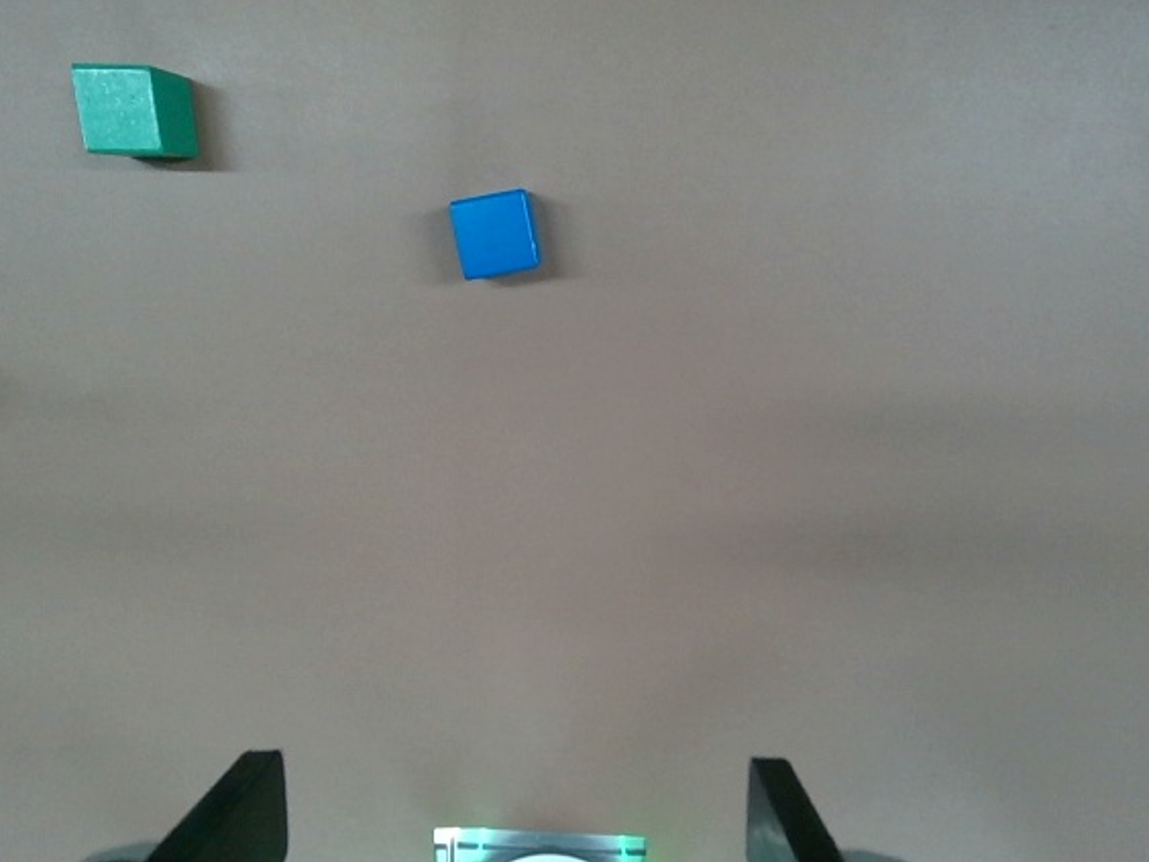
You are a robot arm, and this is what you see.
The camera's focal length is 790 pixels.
**Question:** What is the distance between the block at [135, 106] and the blue cube at [498, 245], measured point to point? Answer in a sentence.
**Answer:** I'd say 0.234m.

**Question:** I'd like to know the width of the blue cube at [498, 245]. Answer in a sentence.
**Answer:** I'd put it at 0.050m.

